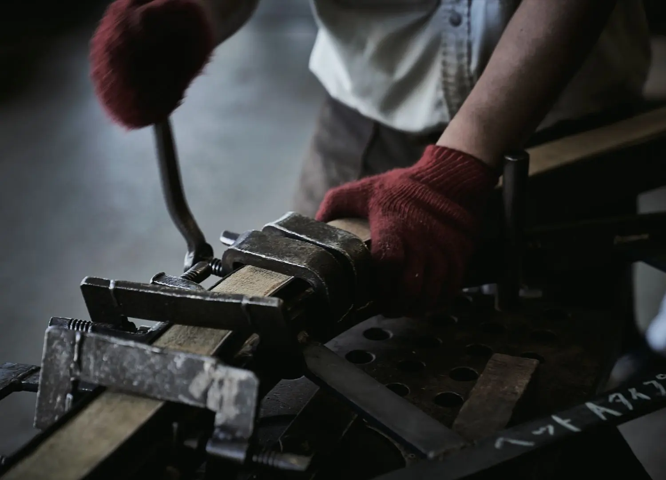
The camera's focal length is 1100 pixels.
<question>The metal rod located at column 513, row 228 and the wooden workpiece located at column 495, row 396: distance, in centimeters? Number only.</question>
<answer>22.2</answer>
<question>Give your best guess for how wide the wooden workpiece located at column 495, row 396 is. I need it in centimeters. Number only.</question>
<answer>4.2</answer>
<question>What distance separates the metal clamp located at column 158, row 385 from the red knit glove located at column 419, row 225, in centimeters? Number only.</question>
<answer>34.1</answer>
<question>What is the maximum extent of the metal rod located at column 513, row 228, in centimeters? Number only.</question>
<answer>16.3</answer>
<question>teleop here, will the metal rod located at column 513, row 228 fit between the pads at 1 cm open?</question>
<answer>no</answer>
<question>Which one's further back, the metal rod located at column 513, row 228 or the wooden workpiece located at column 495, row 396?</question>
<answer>metal rod</answer>
